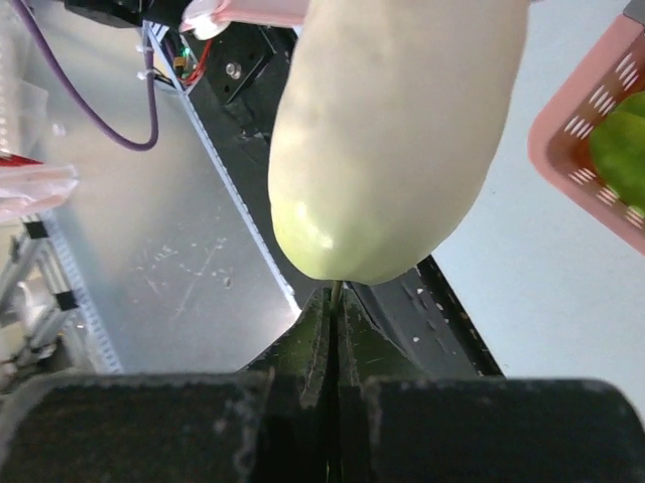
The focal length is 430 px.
> How far away does the spot at pixel 53,295 sit from the point where this was shot? I need it in metres. Leave out the unit.
0.645
> Measure the straight-line distance from the spot at pixel 265,275 to the spot at pixel 487,261. I need it in metres. Leave out the unit.
0.204
> In this picture, how far from the camera is the spot at pixel 570,350? I need it in metres. Leave out the unit.
0.266
> Is the spot at pixel 196,180 less than 0.36 metres from the camera? (Y/N)
N.
> Measure the spot at pixel 53,295 to the spot at pixel 384,316, straight line. I need it in metres. Leave out the unit.
0.539
